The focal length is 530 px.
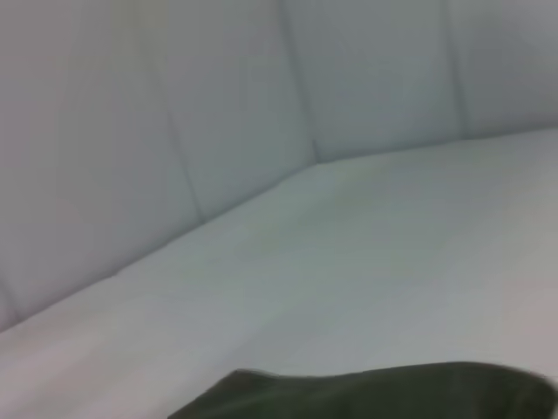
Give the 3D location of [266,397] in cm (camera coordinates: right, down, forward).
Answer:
(-1.3, 13.5, 38.6)

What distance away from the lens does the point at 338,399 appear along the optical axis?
1.156 ft

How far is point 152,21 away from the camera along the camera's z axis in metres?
0.997

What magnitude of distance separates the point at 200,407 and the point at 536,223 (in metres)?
0.393

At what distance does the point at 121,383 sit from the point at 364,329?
9.21 inches

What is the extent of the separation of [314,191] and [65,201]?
1.494ft

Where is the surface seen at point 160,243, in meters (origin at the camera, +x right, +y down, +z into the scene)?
(-0.235, 0.059, 1.009)

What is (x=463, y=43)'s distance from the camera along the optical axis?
3.238ft

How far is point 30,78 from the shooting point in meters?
0.840

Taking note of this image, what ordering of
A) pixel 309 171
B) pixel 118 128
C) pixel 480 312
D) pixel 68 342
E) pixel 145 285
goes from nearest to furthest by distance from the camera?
pixel 480 312, pixel 68 342, pixel 145 285, pixel 118 128, pixel 309 171

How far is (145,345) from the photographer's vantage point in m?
0.574

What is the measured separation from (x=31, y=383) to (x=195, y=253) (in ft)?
1.139

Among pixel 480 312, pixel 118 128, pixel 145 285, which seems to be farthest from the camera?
pixel 118 128

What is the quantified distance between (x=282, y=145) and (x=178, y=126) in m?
0.291

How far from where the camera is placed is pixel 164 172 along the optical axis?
1020mm

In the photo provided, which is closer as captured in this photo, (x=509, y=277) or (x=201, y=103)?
(x=509, y=277)

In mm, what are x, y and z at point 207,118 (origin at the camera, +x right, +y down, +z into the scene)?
(-158, -194, 1094)

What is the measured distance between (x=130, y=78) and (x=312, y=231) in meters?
0.457

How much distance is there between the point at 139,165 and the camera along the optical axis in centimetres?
98.0

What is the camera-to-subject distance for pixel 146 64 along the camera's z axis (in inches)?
38.97

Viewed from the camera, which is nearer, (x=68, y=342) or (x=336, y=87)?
(x=68, y=342)

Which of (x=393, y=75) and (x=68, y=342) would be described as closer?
(x=68, y=342)

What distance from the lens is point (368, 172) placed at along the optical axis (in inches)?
41.96
